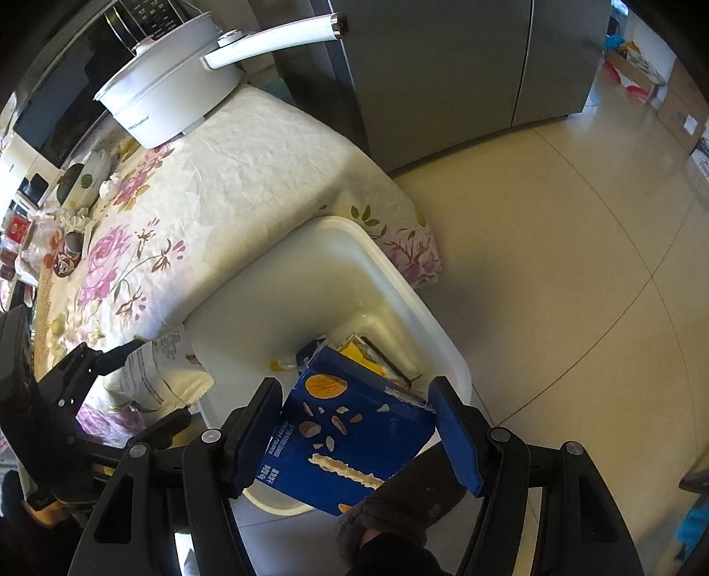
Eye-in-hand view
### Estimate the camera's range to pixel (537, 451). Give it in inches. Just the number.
2.6

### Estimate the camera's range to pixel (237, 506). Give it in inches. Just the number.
16.9

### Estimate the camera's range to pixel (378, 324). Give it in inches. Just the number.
17.8

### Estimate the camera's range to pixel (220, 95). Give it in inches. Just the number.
11.2

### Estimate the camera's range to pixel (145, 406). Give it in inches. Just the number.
5.6

